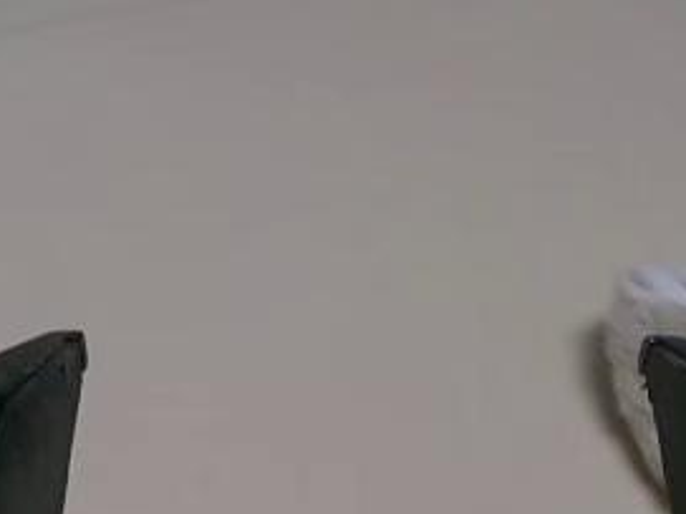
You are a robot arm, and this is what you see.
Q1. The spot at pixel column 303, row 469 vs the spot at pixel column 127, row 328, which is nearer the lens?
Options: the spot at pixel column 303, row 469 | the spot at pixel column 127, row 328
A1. the spot at pixel column 303, row 469

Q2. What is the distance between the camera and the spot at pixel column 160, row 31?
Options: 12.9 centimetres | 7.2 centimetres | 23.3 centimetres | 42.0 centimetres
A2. 42.0 centimetres

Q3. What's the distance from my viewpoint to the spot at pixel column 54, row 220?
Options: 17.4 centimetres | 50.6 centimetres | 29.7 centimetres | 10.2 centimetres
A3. 29.7 centimetres

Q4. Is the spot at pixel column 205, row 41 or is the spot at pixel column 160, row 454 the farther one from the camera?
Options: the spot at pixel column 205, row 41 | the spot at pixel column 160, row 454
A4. the spot at pixel column 205, row 41

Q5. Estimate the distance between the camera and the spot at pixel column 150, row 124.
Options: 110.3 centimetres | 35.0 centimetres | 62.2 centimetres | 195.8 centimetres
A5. 35.0 centimetres

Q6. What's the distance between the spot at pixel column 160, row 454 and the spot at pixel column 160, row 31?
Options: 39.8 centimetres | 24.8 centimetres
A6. 24.8 centimetres

